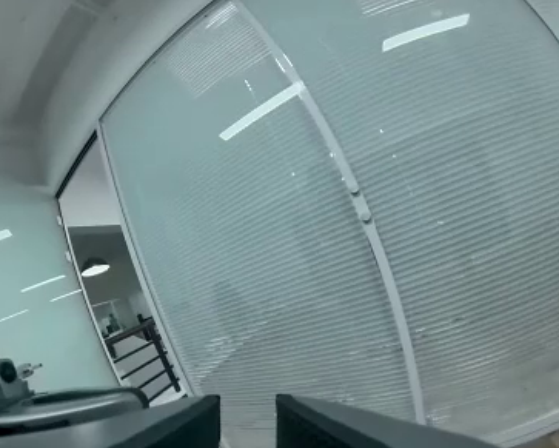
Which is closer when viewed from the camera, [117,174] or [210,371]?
[210,371]

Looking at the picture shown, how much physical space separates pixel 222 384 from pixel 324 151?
3.808 ft

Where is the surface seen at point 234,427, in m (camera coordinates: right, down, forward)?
(-0.217, 1.098, 0.940)

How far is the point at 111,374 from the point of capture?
1.397 meters

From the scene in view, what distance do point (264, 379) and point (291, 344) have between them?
0.245 m

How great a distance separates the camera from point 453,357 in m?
0.657

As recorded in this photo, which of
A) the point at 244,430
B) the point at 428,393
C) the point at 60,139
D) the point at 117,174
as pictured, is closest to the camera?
the point at 428,393

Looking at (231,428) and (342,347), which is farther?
(231,428)

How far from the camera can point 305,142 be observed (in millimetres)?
886

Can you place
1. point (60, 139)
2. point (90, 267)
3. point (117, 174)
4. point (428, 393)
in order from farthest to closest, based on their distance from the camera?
point (90, 267), point (60, 139), point (117, 174), point (428, 393)

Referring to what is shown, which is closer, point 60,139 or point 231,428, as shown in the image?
point 231,428

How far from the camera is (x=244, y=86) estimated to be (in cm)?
97.5

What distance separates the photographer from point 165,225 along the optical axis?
1097 millimetres

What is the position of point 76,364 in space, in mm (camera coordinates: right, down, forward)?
(-1634, 1042, 1205)

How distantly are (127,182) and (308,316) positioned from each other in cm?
122.4

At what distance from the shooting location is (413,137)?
76.1 cm

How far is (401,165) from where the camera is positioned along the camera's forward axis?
0.774 m

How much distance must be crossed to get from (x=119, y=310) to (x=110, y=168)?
131.39 inches

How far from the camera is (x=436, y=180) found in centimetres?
73.2

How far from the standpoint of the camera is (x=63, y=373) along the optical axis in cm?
109.0

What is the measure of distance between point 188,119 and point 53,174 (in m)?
1.669

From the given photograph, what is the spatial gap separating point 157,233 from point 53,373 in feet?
4.950

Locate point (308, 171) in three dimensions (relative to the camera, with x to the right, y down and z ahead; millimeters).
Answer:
(107, -193, 880)
